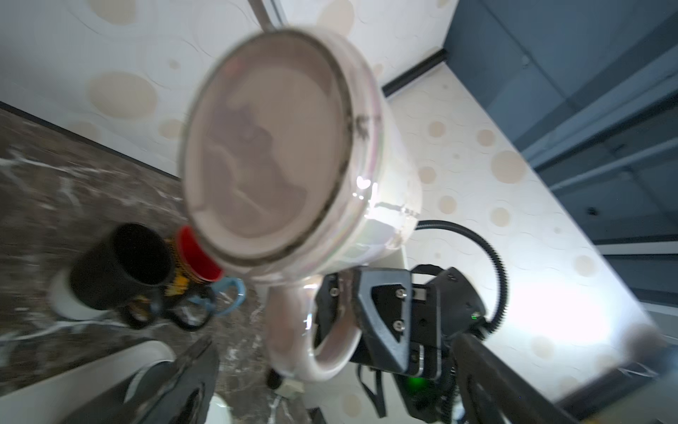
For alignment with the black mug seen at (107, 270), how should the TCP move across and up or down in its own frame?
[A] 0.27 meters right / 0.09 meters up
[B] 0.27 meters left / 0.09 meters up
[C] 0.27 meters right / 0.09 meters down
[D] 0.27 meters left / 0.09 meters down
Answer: [D]
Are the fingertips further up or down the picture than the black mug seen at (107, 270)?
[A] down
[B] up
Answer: [A]
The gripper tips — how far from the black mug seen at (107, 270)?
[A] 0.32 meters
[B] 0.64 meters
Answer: [A]
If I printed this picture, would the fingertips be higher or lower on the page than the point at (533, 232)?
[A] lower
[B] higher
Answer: [A]
